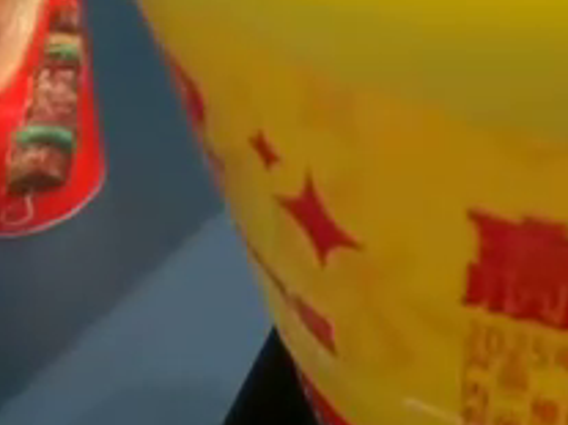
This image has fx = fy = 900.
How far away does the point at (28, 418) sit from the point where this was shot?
0.298 meters
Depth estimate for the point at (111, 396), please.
0.305 meters
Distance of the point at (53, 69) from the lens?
0.320 meters
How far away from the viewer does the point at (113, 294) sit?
0.336 meters
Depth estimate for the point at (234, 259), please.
0.351 meters
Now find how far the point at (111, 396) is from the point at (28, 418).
0.025 meters
